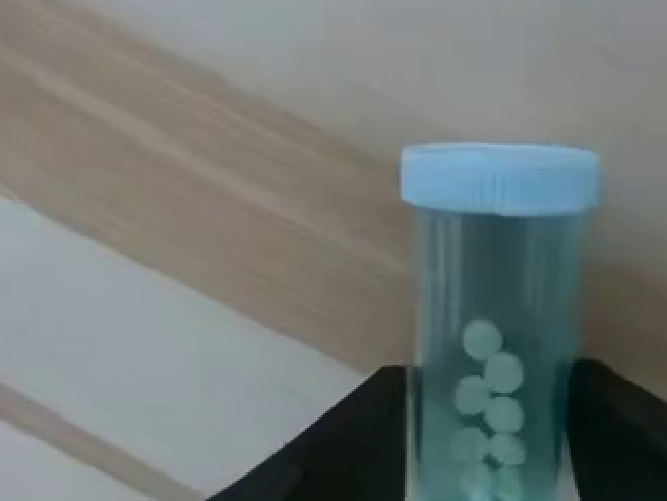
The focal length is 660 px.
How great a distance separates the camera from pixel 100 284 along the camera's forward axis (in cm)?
12.9

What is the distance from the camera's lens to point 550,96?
0.097 metres

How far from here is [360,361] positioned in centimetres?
11.7

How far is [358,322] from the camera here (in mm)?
116

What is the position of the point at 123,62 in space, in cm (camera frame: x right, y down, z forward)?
(-3.4, -3.1, 11.7)

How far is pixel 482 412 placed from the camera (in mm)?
96

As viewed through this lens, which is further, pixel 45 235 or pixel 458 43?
pixel 45 235

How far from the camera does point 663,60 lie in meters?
0.091

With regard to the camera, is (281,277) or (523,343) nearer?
(523,343)

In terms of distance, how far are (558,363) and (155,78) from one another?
0.264 feet

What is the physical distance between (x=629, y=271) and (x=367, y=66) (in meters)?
0.053

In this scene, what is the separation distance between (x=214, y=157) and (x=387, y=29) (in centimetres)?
3.6

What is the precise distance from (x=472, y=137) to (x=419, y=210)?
0.014m

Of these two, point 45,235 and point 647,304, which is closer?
point 647,304

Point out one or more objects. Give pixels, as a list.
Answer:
- clear teal cylindrical bottle [497, 347]

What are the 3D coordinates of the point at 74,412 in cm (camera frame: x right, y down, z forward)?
(-5.1, 3.2, 13.8)

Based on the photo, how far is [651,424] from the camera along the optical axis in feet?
0.245

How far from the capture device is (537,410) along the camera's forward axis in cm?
9.5
